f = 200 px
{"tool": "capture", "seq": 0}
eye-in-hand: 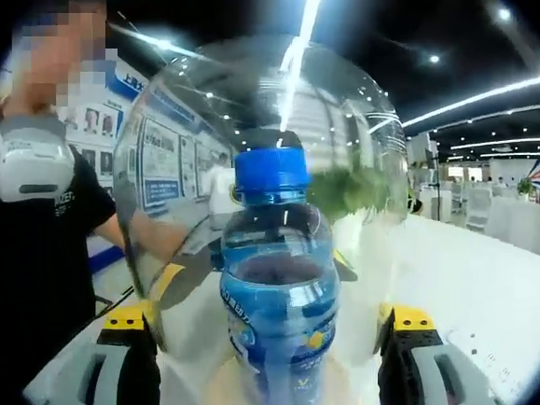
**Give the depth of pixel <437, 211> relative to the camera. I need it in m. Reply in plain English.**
2.70 m, roughly.

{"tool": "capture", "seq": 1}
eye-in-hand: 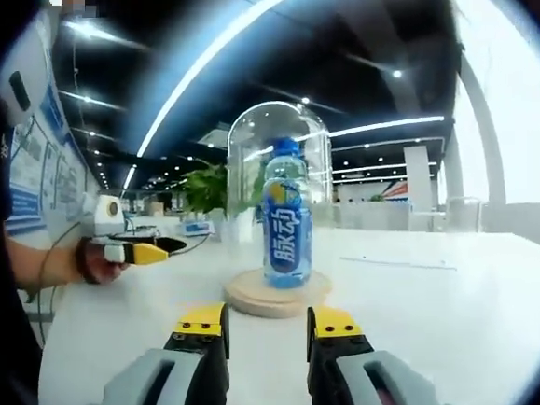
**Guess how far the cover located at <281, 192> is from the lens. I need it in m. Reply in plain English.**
Its depth is about 0.25 m.

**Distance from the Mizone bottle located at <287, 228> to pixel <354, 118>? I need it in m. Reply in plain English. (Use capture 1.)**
Straight line: 3.97 m.

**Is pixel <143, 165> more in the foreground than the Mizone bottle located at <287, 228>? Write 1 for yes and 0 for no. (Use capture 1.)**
0

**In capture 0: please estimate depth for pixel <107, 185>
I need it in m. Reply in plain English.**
Its depth is about 1.37 m.

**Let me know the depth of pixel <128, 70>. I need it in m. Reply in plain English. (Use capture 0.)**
That's 1.43 m.

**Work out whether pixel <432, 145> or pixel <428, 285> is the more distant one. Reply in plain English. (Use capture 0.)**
Pixel <432, 145>, it's more distant.

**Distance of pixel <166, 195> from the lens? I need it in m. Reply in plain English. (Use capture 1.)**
Maybe 4.40 m.

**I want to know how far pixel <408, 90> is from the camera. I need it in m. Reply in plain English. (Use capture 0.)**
That's 2.44 m.

